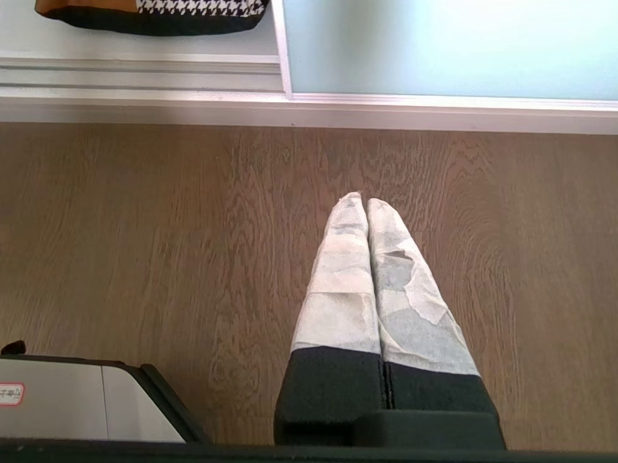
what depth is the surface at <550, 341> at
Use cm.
70.6 cm
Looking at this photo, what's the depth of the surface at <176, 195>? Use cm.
80.2 cm
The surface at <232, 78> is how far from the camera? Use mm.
805 mm
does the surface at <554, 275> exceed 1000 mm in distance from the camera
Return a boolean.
false
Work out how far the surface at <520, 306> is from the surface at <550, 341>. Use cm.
7.7 cm
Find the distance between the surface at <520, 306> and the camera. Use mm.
724 mm
